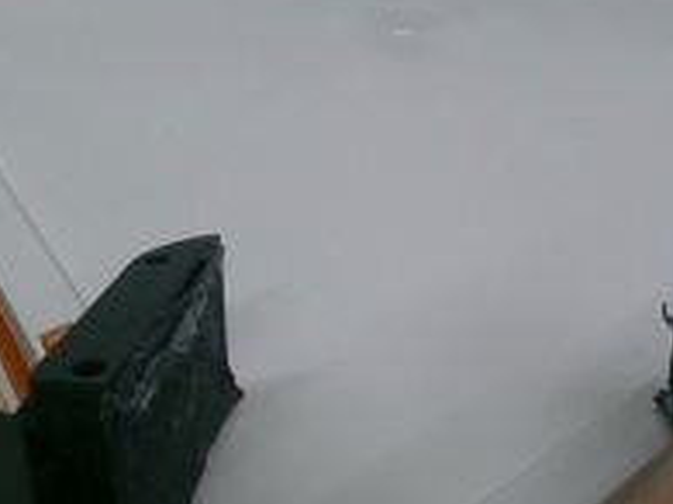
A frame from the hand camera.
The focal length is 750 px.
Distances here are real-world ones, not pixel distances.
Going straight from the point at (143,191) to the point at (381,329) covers 6 cm.
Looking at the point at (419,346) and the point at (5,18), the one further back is the point at (5,18).
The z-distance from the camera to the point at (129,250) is 13 cm.
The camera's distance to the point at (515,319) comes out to 12 cm.
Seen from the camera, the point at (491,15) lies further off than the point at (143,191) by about 7 cm.
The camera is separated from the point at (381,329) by 11 cm.
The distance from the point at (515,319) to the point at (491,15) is 14 cm.
